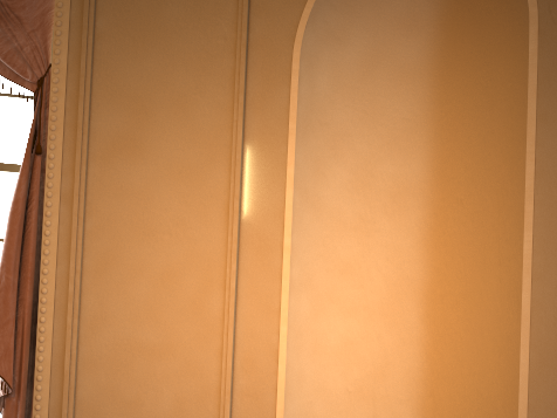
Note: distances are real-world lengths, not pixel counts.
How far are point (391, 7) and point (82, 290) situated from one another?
5.43 ft

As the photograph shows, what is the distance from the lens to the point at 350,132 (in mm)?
4160

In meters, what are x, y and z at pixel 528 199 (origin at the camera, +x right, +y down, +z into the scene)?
(0.82, -0.03, 3.41)

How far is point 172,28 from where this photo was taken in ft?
13.9

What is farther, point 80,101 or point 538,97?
point 80,101

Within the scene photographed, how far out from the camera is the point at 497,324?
385 centimetres

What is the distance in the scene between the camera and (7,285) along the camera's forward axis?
4.08 metres

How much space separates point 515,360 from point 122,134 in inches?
69.7

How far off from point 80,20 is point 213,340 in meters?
1.42

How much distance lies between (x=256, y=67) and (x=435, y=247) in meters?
0.99

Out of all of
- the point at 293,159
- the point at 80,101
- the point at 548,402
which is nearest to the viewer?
the point at 548,402

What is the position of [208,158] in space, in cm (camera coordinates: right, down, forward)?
(-27, -19, 408)

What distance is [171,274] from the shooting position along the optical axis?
405 cm

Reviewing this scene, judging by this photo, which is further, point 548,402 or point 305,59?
point 305,59

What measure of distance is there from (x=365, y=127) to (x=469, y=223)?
0.57 m

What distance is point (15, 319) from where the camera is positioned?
410 centimetres

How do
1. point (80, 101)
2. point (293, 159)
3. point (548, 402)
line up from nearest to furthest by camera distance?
point (548, 402), point (293, 159), point (80, 101)

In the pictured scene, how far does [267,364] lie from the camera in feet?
12.6

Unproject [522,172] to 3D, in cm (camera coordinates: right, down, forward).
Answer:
(89, -13, 383)

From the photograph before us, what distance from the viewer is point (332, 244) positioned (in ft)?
13.3

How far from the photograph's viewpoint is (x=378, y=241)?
13.5ft

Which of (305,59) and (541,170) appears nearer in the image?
(541,170)

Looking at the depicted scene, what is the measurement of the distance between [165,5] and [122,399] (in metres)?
1.57
